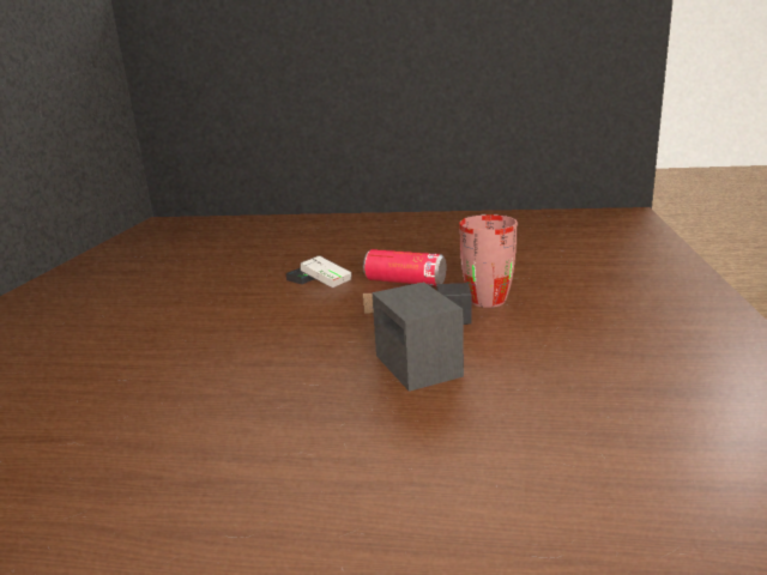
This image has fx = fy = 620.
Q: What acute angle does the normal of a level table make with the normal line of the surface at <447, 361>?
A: 90°
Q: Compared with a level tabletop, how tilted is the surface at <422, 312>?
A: 2°
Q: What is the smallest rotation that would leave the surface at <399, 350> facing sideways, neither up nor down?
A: 0°
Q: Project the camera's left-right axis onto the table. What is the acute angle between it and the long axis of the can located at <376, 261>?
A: 22°
